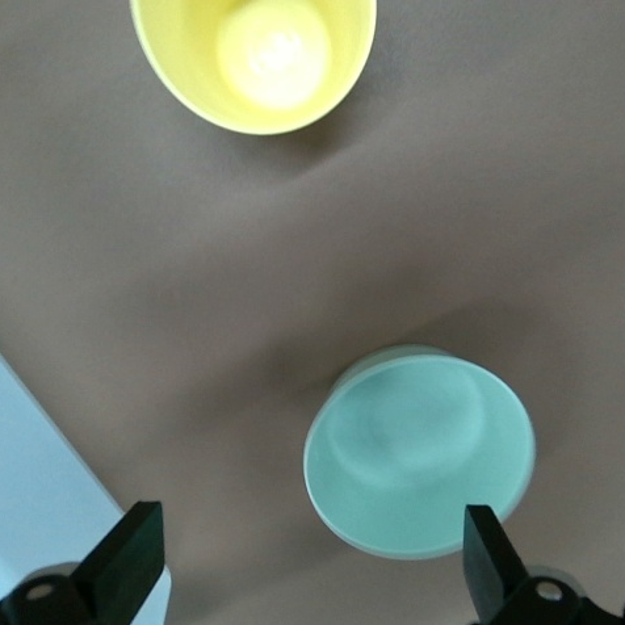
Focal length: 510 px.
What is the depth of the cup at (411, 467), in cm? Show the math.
Actual size ≈ 12.4 cm
Edge pixels: (364, 550), (472, 364)
Size in pixels = √((472 − 364)² + (550 − 364)²) = 215 px
Distance from the camera = focal length × actual size / size in pixels = 510 × 12.4 / 215 = 29.4 cm
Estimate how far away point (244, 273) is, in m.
0.27
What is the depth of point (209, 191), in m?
0.26
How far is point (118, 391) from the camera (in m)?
0.29
